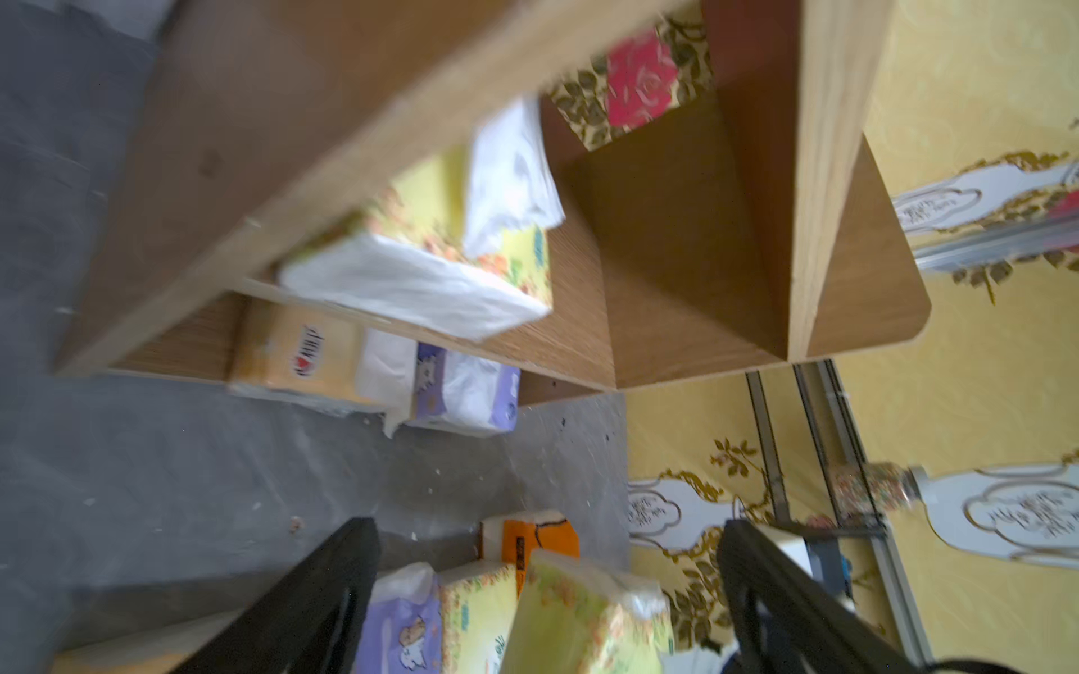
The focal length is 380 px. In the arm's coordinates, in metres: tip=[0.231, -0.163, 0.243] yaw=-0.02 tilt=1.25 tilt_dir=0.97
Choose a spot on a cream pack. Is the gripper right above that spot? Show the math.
Cream pack: at (293, 355)
Spot straight below the gripper: (171, 530)
Error right in the picture ≈ 0.005 m
Error up in the picture ≈ 0.085 m
Picture right, in the arm's axes = (cos(yaw), sin(yaw)) = (cos(-0.02), sin(-0.02)) = (1.000, -0.020)
Picture up, in the arm's axes = (-sin(yaw), cos(yaw)) = (0.020, 1.000)
Move = error right × picture right + error up × picture up = 0.005 × (1.000, -0.020) + 0.085 × (0.020, 1.000) = (0.007, 0.085) m
Goal = tip + move = (0.231, -0.163) + (0.007, 0.085) = (0.238, -0.078) m
Distance to move = √(0.007² + 0.085²) = 0.085 m
Lined up (within 0.02 m)? 0.085 ≥ 0.02, so no
